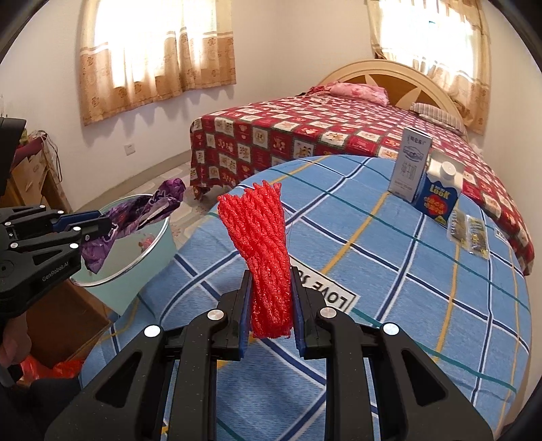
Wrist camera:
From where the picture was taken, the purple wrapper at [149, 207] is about 19.4 cm away.
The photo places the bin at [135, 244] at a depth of 41.8 cm.
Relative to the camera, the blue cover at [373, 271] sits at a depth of 21.7 cm.
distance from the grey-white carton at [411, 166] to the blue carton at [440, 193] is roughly 7.1 cm
